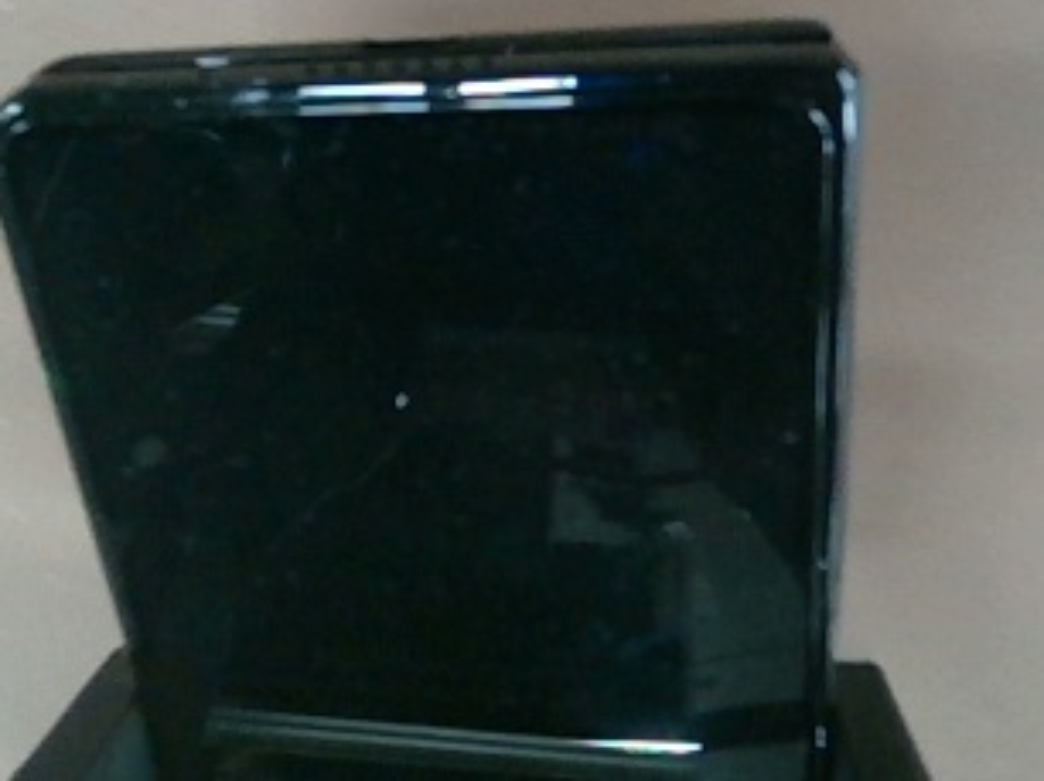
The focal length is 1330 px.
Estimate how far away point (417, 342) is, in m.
0.116
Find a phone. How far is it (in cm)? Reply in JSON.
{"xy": [445, 339], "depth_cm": 11.5}
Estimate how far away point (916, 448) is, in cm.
20.5
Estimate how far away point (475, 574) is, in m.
0.125
